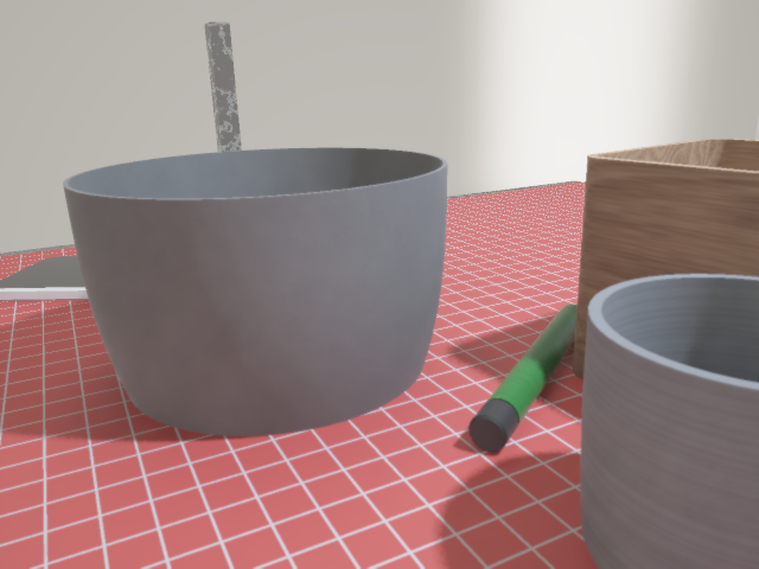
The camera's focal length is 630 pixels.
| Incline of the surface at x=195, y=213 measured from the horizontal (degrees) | 90 |
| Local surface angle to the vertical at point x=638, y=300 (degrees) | 0 |
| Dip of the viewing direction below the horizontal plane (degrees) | 18 |
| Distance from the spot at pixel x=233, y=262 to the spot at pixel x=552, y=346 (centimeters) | 13.7 |
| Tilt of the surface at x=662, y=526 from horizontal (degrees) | 87 |
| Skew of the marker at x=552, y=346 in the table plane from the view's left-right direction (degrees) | 61 |
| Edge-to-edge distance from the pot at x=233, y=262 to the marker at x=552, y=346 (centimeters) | 3.4 |
